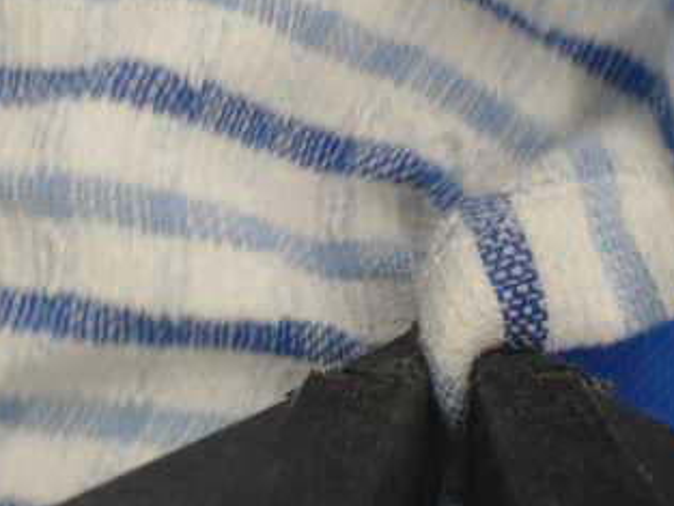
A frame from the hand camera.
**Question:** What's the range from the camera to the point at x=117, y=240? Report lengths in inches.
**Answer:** 6.0

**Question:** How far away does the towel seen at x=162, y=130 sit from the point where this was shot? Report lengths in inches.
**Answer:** 6.1

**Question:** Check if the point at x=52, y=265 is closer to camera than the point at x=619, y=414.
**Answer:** Nope

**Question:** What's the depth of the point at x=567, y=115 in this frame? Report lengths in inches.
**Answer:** 6.1

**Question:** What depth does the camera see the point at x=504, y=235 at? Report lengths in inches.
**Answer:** 5.5

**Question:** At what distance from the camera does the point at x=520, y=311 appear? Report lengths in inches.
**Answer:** 5.3

